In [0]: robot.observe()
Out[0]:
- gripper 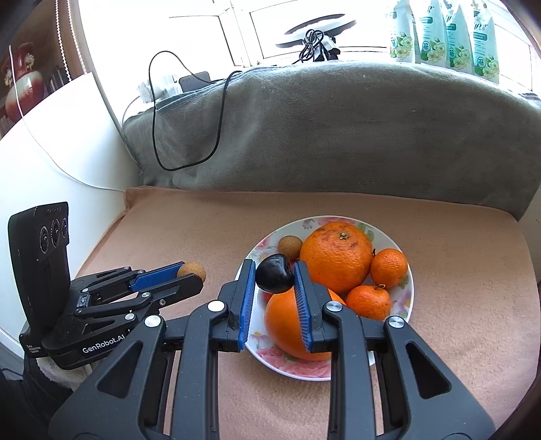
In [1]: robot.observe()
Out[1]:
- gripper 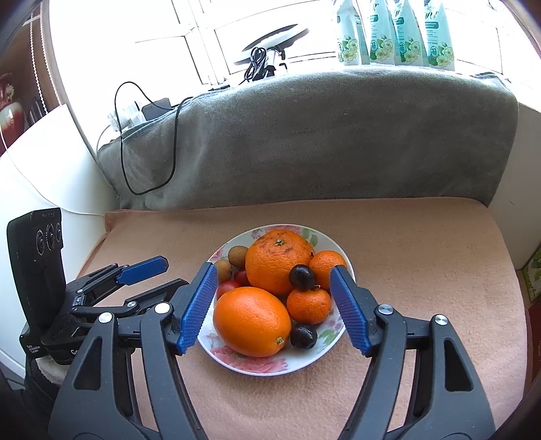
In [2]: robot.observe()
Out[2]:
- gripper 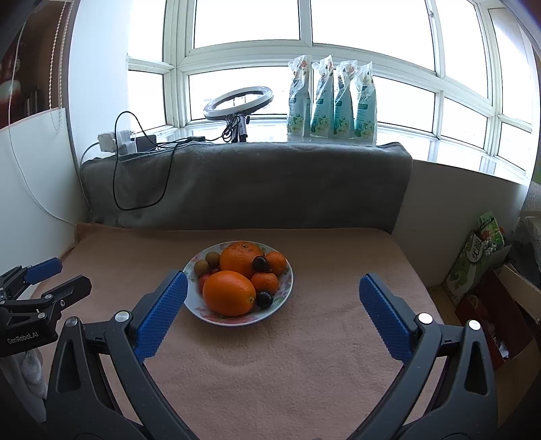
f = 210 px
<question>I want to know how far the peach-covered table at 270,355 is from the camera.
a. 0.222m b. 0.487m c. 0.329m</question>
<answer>a</answer>
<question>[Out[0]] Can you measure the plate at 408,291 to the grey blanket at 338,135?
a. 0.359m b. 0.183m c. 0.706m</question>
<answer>b</answer>
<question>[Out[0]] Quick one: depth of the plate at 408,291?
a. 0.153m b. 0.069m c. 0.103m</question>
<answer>a</answer>
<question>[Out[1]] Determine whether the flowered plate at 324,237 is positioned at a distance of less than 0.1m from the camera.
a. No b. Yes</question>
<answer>a</answer>
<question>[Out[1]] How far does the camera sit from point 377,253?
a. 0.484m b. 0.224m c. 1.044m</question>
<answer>b</answer>
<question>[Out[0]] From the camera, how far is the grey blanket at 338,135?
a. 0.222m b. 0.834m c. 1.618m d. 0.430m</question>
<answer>a</answer>
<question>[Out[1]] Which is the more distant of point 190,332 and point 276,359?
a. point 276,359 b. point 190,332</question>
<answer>a</answer>
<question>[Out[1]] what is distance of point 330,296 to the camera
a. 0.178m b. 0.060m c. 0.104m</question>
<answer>a</answer>
